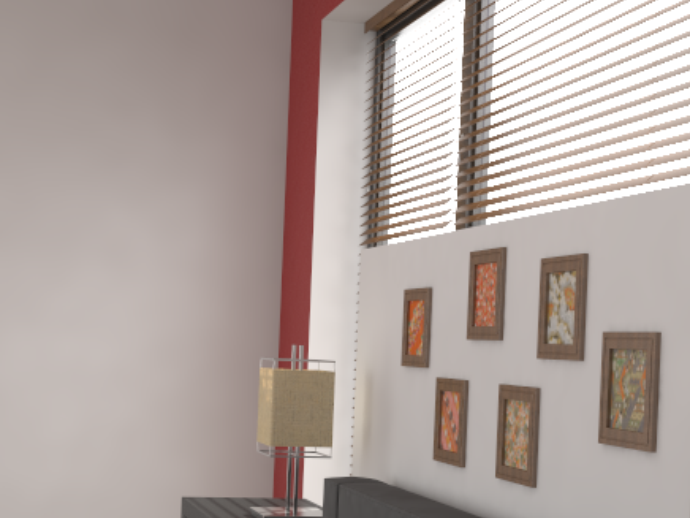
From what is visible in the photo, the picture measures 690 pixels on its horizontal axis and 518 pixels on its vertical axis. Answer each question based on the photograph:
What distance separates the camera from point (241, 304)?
5.57m

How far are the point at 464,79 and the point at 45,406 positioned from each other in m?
2.21

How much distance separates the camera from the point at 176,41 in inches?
219

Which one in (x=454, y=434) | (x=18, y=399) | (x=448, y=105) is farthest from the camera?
(x=18, y=399)

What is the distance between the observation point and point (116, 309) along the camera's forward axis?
17.8 ft

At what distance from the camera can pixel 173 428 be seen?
5473 mm

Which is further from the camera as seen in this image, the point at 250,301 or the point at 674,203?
the point at 250,301

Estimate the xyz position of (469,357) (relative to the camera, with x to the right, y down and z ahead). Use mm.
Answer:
(284, 225, 3216)

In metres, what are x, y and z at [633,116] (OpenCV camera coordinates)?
(0.64, -0.31, 3.15)

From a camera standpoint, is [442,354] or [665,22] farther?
[442,354]

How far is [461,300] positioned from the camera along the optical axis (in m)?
3.29

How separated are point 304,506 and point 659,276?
2.11m

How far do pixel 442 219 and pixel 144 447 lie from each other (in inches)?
66.1

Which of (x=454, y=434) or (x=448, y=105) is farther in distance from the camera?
(x=448, y=105)

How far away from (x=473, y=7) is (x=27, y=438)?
2.40m

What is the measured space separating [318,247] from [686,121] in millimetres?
2410

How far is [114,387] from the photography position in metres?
5.42

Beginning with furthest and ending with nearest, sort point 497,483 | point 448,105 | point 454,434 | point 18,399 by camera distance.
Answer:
1. point 18,399
2. point 448,105
3. point 454,434
4. point 497,483

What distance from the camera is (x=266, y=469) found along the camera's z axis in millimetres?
5561

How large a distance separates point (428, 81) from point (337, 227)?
72cm

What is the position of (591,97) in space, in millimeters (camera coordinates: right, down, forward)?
(598, -391, 3480)

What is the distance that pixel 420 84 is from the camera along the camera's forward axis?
480cm

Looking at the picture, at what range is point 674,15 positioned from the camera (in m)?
3.10
